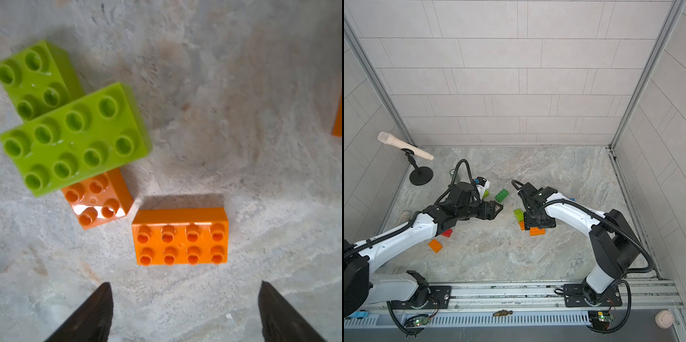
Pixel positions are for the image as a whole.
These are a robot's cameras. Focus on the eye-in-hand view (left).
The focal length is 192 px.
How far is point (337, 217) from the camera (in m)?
0.143
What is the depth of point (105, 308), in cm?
8.2
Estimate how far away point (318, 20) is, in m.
0.105
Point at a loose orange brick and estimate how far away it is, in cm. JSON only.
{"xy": [180, 237], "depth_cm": 12.9}
